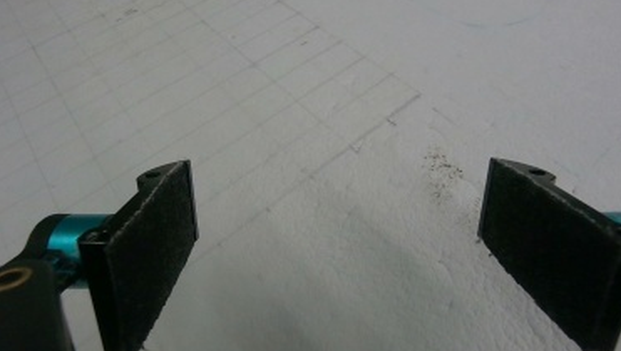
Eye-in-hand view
distance camera to the white gridded mat located at (297,66): 19.8 cm
the spot at (2,253) depth from viewpoint: 14.8 cm
more remote of the spot at (397,296) and the spot at (107,2): the spot at (107,2)
the spot at (497,321) depth value: 12.3 cm
distance camera to the spot at (457,326): 12.3 cm
